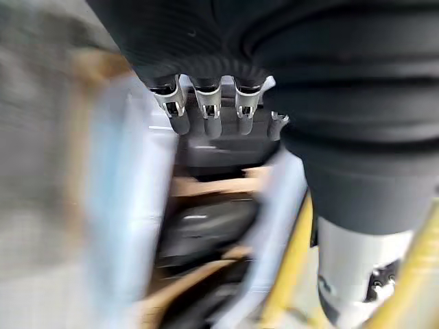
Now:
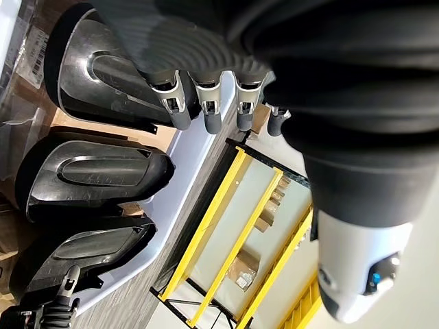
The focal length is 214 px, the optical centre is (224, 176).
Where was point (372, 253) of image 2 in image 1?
on the gripper
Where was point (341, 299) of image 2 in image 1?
on the gripper
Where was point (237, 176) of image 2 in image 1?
hidden
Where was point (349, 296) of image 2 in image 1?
on the gripper
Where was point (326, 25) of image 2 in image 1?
on the gripper
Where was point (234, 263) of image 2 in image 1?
hidden
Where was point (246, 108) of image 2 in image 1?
on the gripper
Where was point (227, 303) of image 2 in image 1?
out of view
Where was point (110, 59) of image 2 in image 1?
hidden
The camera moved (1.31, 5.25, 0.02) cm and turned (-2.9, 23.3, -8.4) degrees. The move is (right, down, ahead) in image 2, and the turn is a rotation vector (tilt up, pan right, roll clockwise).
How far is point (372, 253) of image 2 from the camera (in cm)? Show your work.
In image 1: it moves with the camera, so can't triangulate
Depth ≈ 6.1 cm
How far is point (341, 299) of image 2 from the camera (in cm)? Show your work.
In image 1: it moves with the camera, so can't triangulate
Depth ≈ 7.2 cm
